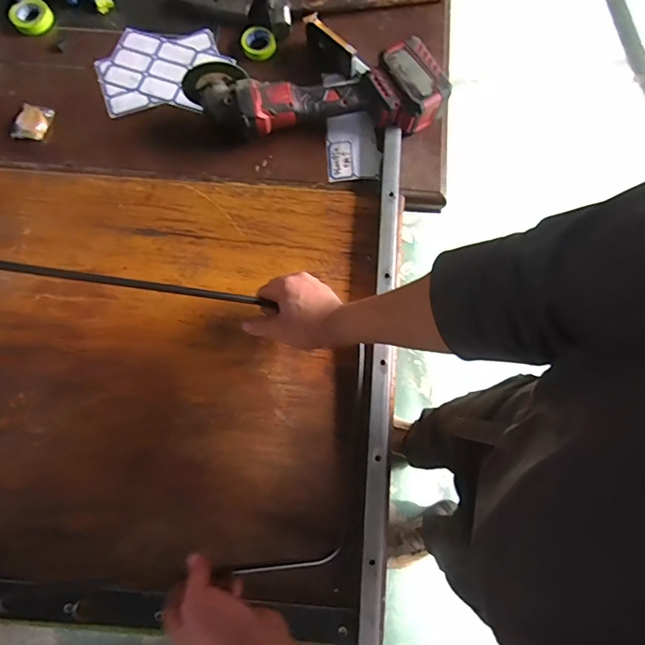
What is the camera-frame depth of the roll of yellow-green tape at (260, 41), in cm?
77.2
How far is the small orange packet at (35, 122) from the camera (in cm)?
73.7
